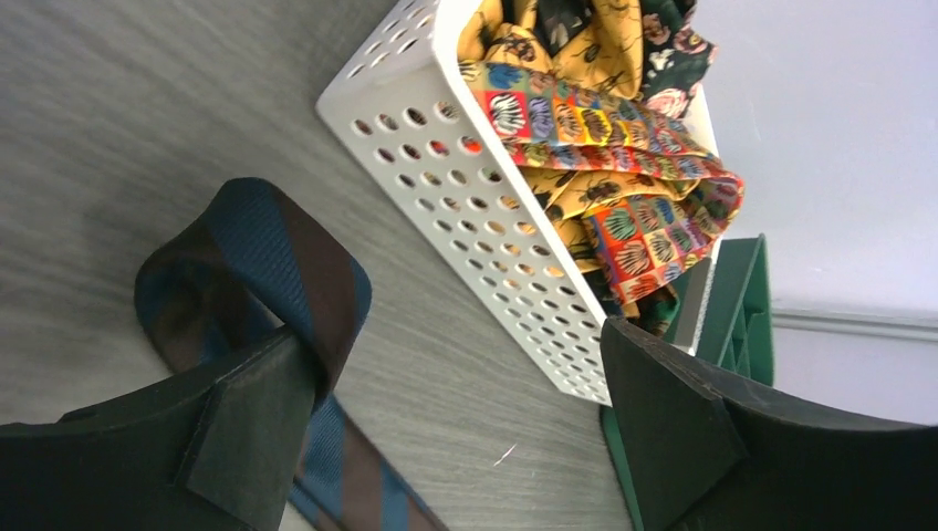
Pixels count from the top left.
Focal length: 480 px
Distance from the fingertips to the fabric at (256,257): 62 mm.
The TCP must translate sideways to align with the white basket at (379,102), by 28 mm left.
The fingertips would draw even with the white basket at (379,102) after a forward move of 71 mm.
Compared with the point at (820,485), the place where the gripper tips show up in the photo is higher.
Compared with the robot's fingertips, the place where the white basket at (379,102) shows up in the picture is higher.
